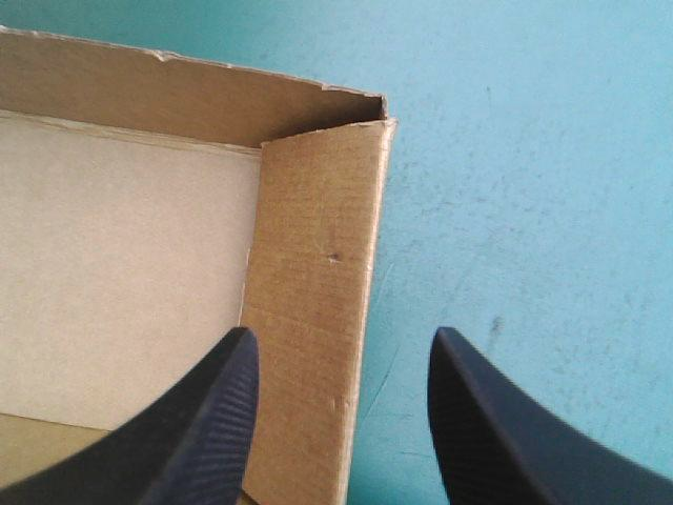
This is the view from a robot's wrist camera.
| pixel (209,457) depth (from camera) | 8.3 cm |
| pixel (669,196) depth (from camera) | 31.3 cm |
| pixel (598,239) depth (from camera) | 31.1 cm |
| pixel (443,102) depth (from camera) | 31.6 cm |
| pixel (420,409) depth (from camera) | 30.3 cm |
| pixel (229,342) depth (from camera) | 10.8 cm |
